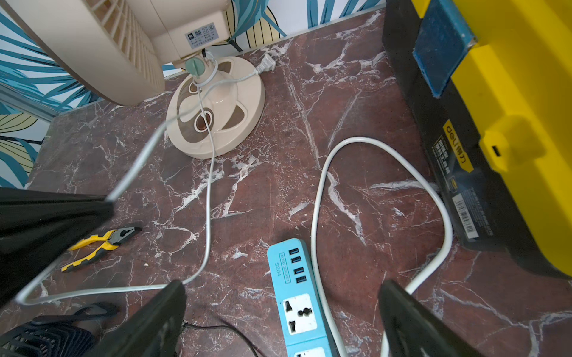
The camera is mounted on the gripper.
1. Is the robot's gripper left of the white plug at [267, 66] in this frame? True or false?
False.
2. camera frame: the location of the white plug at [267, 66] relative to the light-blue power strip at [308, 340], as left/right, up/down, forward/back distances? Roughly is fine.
6 cm left; 38 cm up; 19 cm forward.
